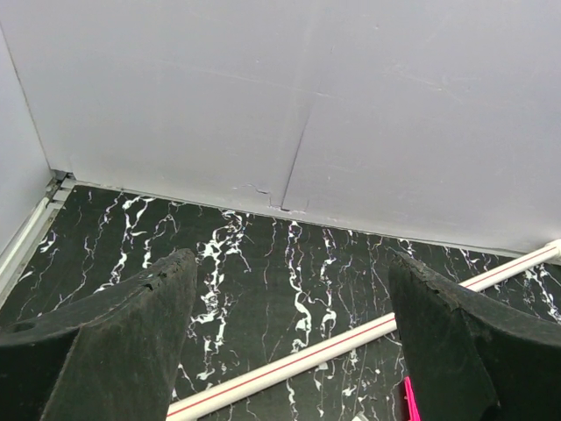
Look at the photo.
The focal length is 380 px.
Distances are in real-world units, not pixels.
distance from the spot at (216, 303) to the spot at (113, 28) is roughly 38.5 centimeters
distance from the spot at (316, 53) to the spot at (439, 223) is roughly 40.5 centimeters
Relative to the camera, the spot at (75, 289) sits at a depth of 52.0 centimeters.
For the spot at (140, 291) versus the spot at (439, 223), the deeper object is the spot at (439, 223).
The straight-line distance between the spot at (75, 289) and the spot at (223, 39) is 38.6 centimeters.
